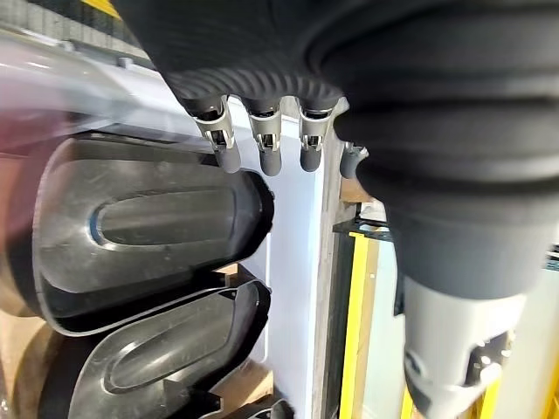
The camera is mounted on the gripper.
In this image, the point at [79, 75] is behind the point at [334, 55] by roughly 84 mm.
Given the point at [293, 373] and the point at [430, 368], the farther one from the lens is the point at [293, 373].
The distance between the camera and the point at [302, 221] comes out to 473 mm.
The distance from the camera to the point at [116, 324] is 208 mm.
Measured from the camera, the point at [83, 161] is 214 mm away.
